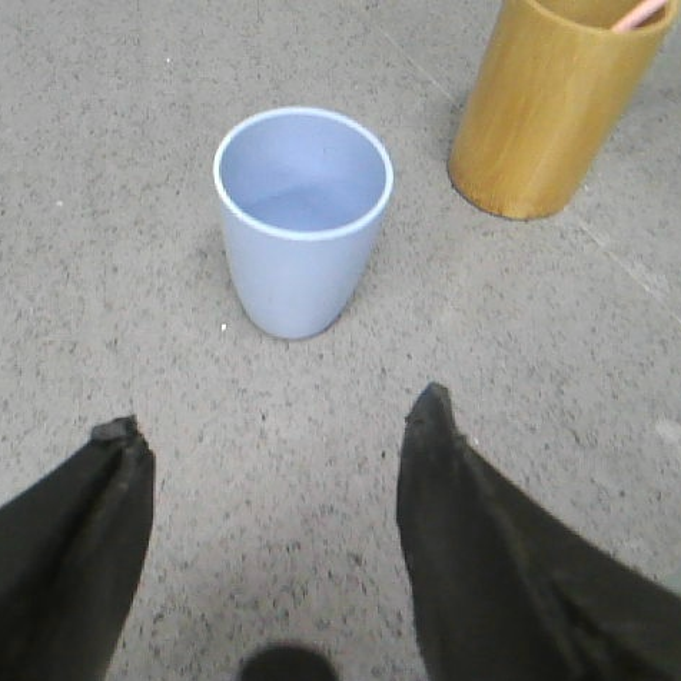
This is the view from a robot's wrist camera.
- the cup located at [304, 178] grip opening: 7.2 centimeters.
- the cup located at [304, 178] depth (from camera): 35.1 centimeters.
